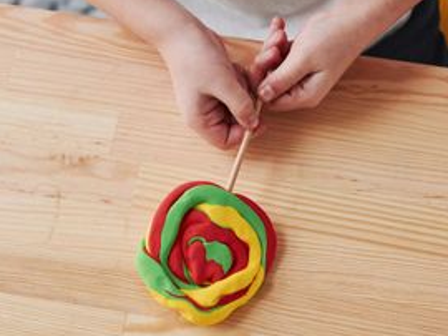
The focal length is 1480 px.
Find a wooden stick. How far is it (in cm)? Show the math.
Pixel: (241, 153)
Endpoints: (228, 190), (259, 100)
Size in the image = √((259 − 228)² + (190 − 100)²) = 95 px
Physical size ≈ 6.6 cm
Distance from the camera = focal length × physical size / size in the image = 1480 × 6.6 / 95 = 102.8 cm
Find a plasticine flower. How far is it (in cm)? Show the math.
Pixel: (206, 252)
Endpoints: (173, 308), (239, 195)
Size in the image = √((239 − 173)² + (308 − 195)²) = 131 px
Physical size ≈ 8.9 cm
Distance from the camera = focal length × physical size / size in the image = 1480 × 8.9 / 131 = 100.5 cm
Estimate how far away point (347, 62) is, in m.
1.07
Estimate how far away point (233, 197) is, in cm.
101.4
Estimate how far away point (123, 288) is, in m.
1.01
